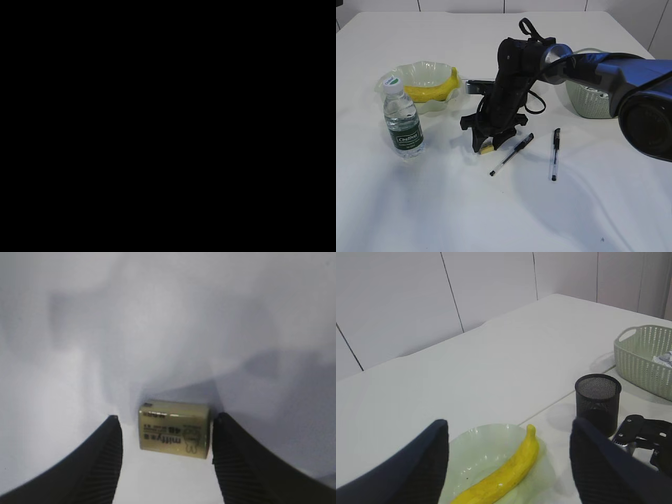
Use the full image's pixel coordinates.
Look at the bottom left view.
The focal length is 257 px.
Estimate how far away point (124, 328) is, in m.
0.12
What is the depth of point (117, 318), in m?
0.12
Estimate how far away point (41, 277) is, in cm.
12.2
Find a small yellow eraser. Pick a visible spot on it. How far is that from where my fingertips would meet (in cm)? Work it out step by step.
Where the fingertips would meet: pixel (166, 421), depth ~ 12.1 cm
Small yellow eraser: pixel (174, 430), depth ~ 11.0 cm
Ahead = object depth - fingertip depth = 11.0 - 12.1 = -1.1 cm
Right of the fingertips ~ 0.4 cm
Down from the fingertips ~ 0.1 cm
Distance = sqrt(ahead**2 + right**2 + down**2) = sqrt((-1.1)**2 + 0.4**2 + 0.1**2) = 1.2 cm
